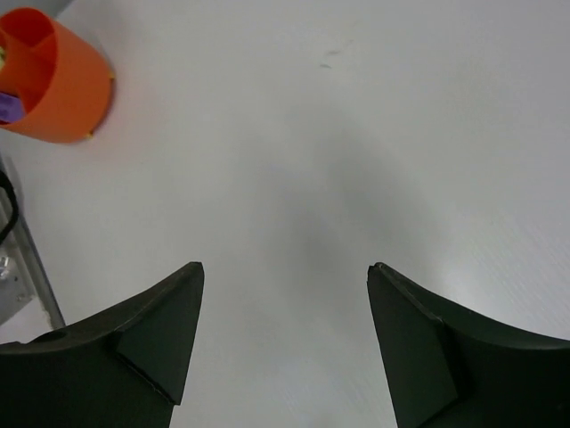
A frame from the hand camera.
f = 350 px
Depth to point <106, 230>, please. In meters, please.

around 0.46m

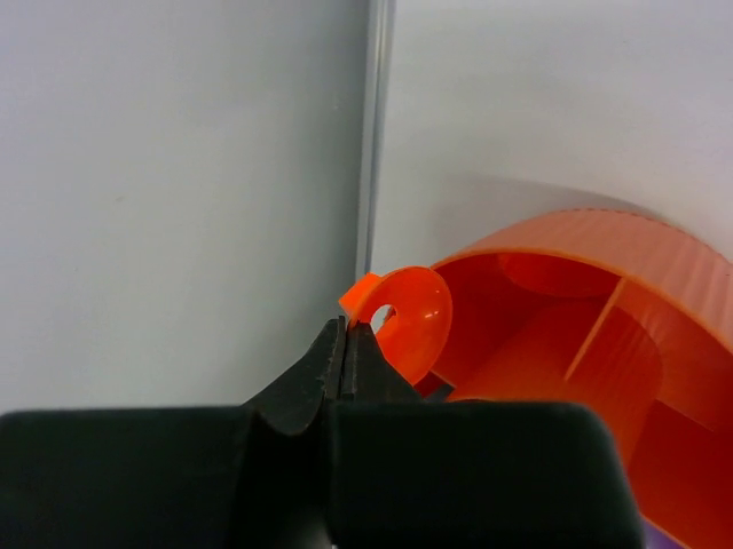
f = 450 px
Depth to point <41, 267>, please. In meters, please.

around 0.25m

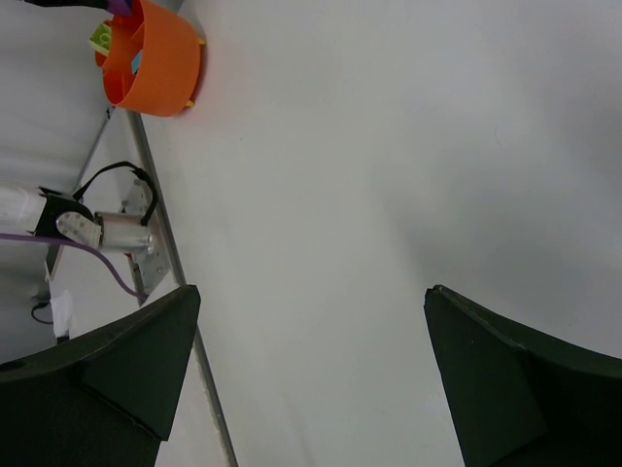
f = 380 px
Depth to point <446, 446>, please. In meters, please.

around 0.29m

